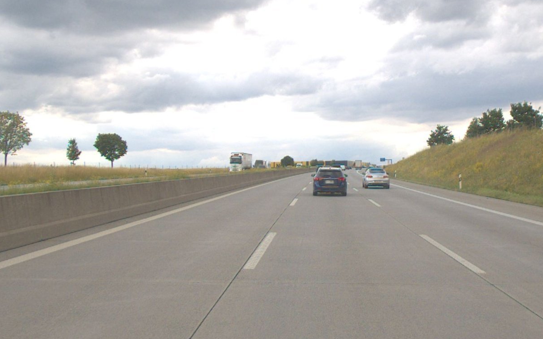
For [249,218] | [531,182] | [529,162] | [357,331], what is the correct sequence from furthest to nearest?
[529,162] > [531,182] > [249,218] > [357,331]

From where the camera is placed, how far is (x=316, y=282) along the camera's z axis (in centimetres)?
946

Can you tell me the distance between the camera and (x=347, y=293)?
8.73m

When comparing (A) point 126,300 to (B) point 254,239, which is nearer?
(A) point 126,300

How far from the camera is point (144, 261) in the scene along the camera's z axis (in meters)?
11.7

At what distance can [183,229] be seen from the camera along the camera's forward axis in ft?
56.8

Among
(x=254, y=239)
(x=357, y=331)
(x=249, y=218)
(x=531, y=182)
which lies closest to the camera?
(x=357, y=331)

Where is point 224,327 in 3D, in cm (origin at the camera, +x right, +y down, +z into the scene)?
(-44, 144, 701)

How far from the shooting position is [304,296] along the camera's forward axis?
8490 millimetres

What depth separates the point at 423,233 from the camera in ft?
54.1

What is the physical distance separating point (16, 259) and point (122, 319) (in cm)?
531

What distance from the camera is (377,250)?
1319 cm

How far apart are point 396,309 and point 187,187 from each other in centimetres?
2407

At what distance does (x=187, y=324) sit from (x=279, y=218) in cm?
1416

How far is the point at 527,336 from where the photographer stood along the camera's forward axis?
21.2 feet

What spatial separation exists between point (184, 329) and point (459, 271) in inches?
196

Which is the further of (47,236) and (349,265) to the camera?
(47,236)

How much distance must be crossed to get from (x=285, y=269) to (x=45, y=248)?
4937mm

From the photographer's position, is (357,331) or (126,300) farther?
(126,300)

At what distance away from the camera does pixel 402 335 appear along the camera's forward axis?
6564 mm

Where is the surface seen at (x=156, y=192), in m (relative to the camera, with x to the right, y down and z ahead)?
(-3.93, 0.76, 25.35)

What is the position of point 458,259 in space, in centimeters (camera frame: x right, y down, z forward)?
(310, 143, 1185)

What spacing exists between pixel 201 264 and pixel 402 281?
334cm
